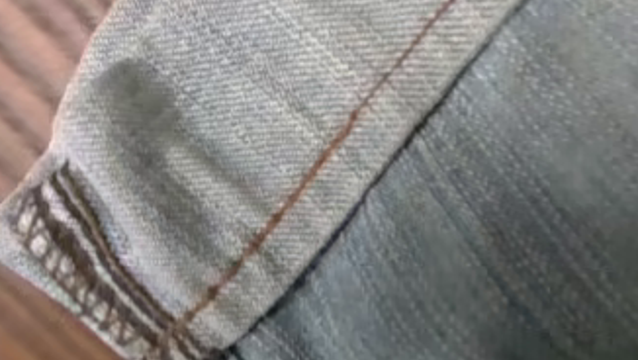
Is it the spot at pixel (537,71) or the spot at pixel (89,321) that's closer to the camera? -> the spot at pixel (537,71)
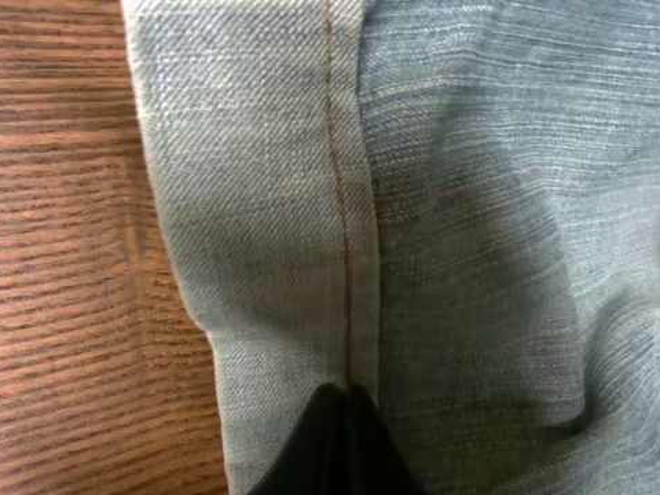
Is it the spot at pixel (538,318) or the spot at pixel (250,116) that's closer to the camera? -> the spot at pixel (250,116)
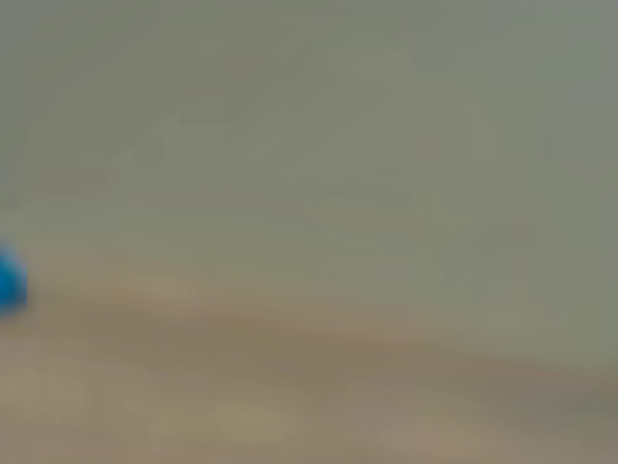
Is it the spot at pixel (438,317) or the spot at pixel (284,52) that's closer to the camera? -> the spot at pixel (284,52)
